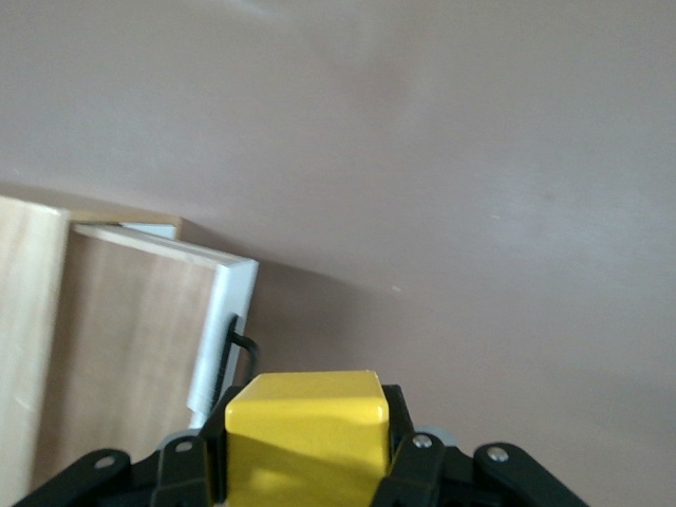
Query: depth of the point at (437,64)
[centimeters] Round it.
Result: approx. 50 cm
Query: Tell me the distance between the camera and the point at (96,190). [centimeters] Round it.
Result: approx. 59 cm
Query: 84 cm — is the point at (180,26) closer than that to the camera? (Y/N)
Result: Y
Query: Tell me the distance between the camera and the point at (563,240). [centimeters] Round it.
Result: approx. 49 cm
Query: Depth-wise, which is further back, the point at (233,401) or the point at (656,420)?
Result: the point at (656,420)
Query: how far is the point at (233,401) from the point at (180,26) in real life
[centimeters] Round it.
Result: approx. 58 cm
